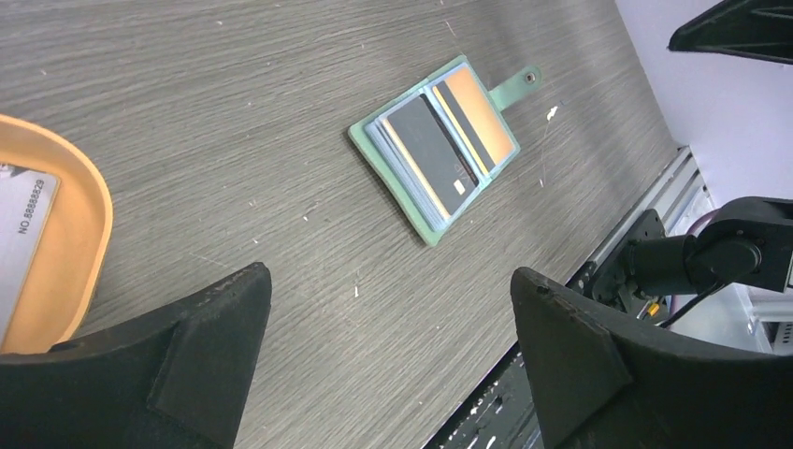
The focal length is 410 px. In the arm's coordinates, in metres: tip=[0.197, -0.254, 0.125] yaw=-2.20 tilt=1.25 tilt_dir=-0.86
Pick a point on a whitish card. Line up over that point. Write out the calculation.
Whitish card: pixel (23, 234)
Spot straight below the gripper: (284, 303)
Error right in the picture ≈ -0.121 m
Error up in the picture ≈ 0.021 m
Picture right, in the arm's axes = (cos(yaw), sin(yaw)) = (cos(-2.20), sin(-2.20)) = (-0.589, -0.808)
Picture up, in the arm's axes = (-sin(yaw), cos(yaw)) = (0.808, -0.589)
Move = error right * picture right + error up * picture up = -0.121 * (-0.589, -0.808) + 0.021 * (0.808, -0.589) = (0.088, 0.085) m
Target = tip + move = (0.197, -0.254) + (0.088, 0.085) = (0.285, -0.169) m
Distance to move = sqrt(0.088^2 + 0.085^2) = 0.122 m
Lined up before moving (within 0.02 m)? 0.122 >= 0.02, so no
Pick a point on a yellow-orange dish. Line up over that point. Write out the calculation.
Yellow-orange dish: pixel (101, 219)
Spot straight below the gripper: (284, 303)
Error right in the picture ≈ -0.095 m
Error up in the picture ≈ 0.030 m
Picture right, in the arm's axes = (cos(yaw), sin(yaw)) = (cos(-2.20), sin(-2.20)) = (-0.589, -0.808)
Picture up, in the arm's axes = (-sin(yaw), cos(yaw)) = (0.808, -0.589)
Move = error right * picture right + error up * picture up = -0.095 * (-0.589, -0.808) + 0.030 * (0.808, -0.589) = (0.080, 0.059) m
Target = tip + move = (0.197, -0.254) + (0.080, 0.059) = (0.277, -0.195) m
Distance to move = sqrt(0.080^2 + 0.059^2) = 0.099 m
Lined up before moving (within 0.02 m)? 0.099 >= 0.02, so no
